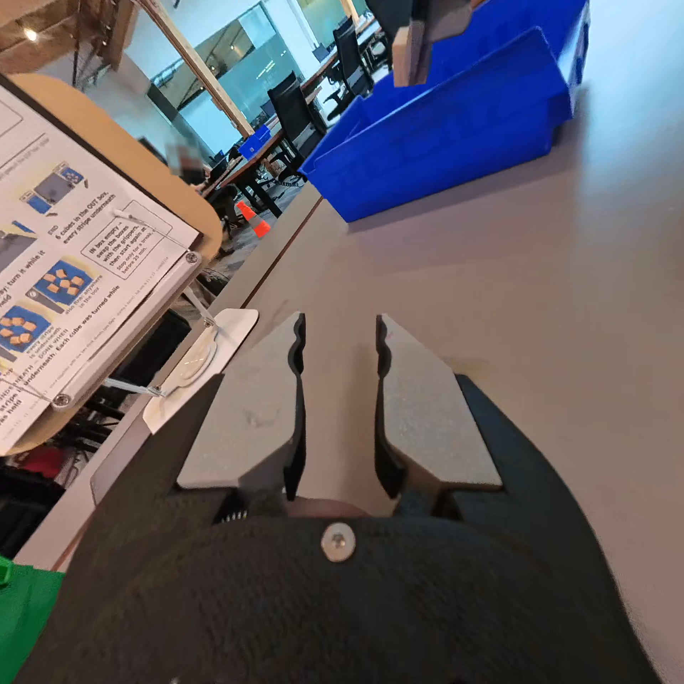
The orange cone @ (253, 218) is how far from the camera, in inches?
The camera is 72.2 inches from the orange cone @ (253, 218).

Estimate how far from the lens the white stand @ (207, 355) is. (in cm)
The white stand @ (207, 355) sits about 44.4 centimetres away.

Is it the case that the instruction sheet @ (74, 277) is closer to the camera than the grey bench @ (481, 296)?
Nope

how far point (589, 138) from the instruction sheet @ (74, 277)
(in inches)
Looks like 20.1 inches.

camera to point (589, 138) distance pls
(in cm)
It's about 25.4 centimetres away.

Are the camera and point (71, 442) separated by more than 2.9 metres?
Nope

